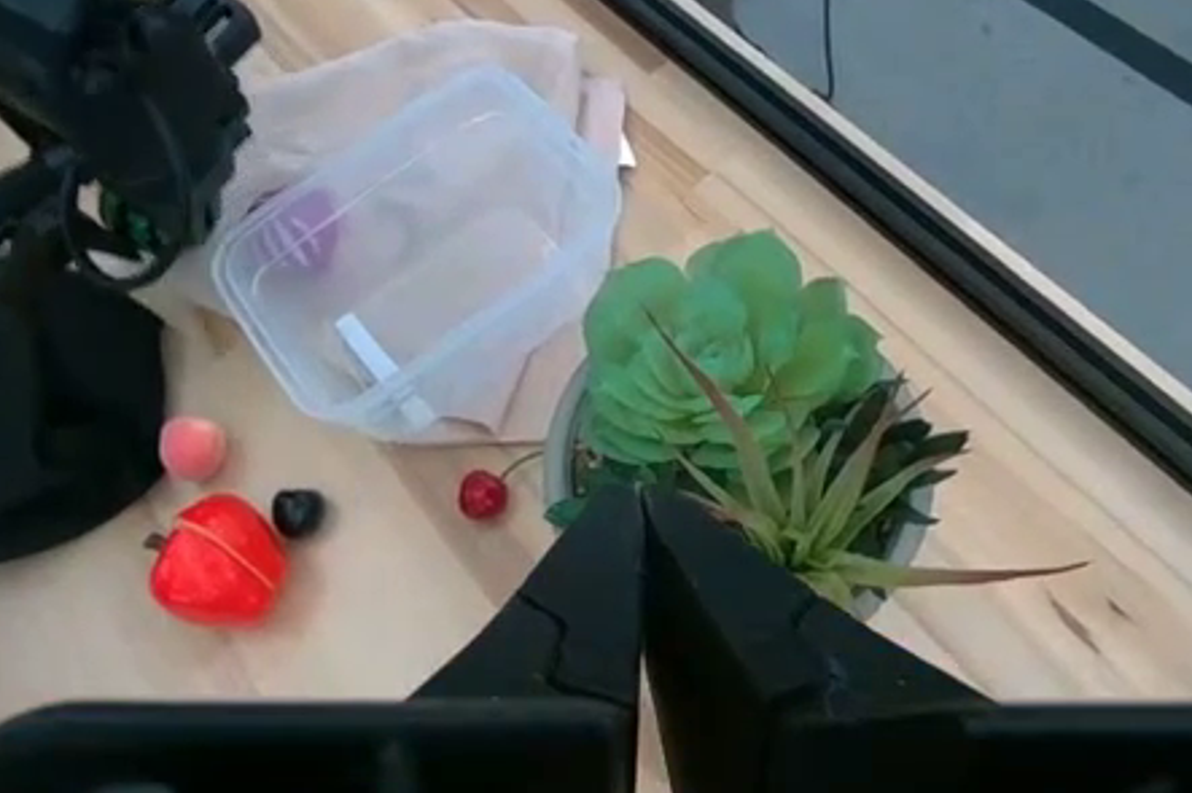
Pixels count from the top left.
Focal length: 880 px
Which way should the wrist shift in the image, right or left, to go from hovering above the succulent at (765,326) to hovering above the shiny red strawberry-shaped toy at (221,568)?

left

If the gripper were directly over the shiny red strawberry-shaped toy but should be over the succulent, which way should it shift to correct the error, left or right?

right

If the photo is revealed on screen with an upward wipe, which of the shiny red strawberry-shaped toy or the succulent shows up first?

the shiny red strawberry-shaped toy

